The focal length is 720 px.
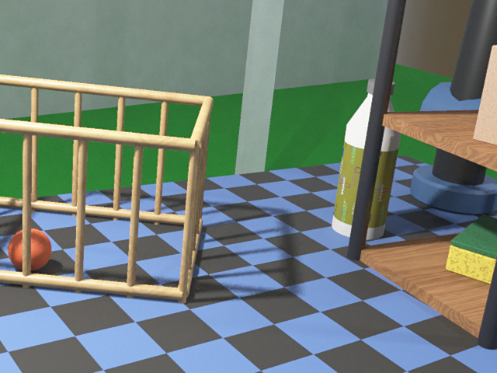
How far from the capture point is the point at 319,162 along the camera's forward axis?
340.7 cm

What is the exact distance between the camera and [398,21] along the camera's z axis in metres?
0.709

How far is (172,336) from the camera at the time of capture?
1.969 ft

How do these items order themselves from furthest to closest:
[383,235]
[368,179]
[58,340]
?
1. [383,235]
2. [368,179]
3. [58,340]

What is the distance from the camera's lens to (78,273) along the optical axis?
2.123ft

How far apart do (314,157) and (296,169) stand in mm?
2407

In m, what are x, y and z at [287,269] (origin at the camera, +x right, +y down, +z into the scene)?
(0.041, 0.086, 0.749)

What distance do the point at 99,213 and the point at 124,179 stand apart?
2.083 meters

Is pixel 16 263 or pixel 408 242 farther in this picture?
pixel 408 242

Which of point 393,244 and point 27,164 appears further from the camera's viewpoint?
point 393,244

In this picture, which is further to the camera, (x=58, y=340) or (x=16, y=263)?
(x=16, y=263)

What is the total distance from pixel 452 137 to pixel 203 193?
285 millimetres

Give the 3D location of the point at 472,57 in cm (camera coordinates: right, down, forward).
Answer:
(29.2, -16.9, 94.5)

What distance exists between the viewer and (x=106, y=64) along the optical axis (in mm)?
3917

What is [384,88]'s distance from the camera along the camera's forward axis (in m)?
0.730

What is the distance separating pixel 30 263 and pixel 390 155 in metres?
0.411

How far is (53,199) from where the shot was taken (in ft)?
2.852

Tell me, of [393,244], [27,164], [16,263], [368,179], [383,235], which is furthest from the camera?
[383,235]

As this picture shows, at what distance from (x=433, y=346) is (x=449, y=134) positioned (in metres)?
0.197

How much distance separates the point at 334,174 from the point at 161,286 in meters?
0.493

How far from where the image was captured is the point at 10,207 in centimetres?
82.9

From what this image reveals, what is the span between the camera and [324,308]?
0.674 metres

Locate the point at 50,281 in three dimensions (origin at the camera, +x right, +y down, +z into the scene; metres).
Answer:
(-0.178, 0.085, 0.648)
